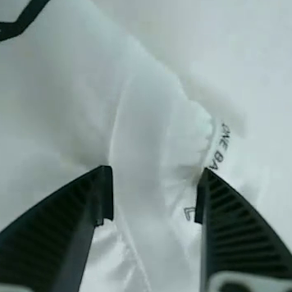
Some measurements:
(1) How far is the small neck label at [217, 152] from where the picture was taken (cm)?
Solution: Maybe 14.7 cm.
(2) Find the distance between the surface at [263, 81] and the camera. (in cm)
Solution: The camera is 15.2 cm from the surface at [263, 81].
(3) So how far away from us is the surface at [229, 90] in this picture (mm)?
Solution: That's 151 mm.
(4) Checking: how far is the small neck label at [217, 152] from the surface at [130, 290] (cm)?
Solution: ~7.0 cm
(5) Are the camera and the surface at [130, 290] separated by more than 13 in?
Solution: no
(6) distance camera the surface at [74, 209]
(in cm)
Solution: It's roughly 11.1 cm from the lens.
